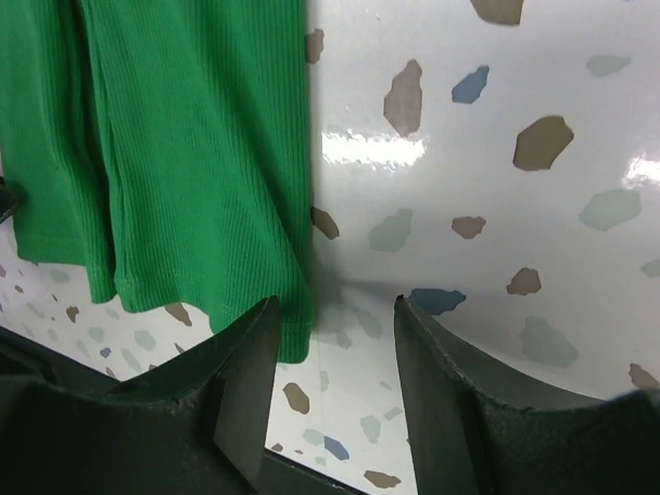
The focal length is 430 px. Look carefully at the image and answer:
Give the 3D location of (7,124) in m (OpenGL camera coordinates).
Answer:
(-0.156, 0.060, -0.209)

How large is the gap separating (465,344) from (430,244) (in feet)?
0.153

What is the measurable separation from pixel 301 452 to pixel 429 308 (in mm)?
126

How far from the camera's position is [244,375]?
0.096 meters

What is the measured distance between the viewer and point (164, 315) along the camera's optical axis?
9.15 inches

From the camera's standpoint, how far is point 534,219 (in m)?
0.120

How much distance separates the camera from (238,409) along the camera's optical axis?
8.9 cm

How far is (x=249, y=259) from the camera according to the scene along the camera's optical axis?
0.529 feet

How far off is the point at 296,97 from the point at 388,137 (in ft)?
0.102

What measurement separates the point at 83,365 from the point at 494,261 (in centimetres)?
30.7

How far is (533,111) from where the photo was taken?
11.0cm

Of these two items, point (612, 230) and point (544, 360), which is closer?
point (612, 230)

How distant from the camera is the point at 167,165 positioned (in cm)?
17.2

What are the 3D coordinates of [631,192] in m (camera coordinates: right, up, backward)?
(0.077, 0.014, -0.106)

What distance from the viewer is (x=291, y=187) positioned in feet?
0.478

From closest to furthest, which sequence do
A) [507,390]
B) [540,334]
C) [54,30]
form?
[507,390] < [540,334] < [54,30]

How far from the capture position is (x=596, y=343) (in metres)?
0.126

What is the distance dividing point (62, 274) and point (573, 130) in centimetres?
28.5

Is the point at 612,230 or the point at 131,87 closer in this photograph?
the point at 612,230

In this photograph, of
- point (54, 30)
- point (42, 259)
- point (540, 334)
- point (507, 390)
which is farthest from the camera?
point (42, 259)

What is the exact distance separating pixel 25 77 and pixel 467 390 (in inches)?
8.63

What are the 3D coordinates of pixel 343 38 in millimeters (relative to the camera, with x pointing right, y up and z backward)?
(4, 61, -126)

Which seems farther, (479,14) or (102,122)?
(102,122)
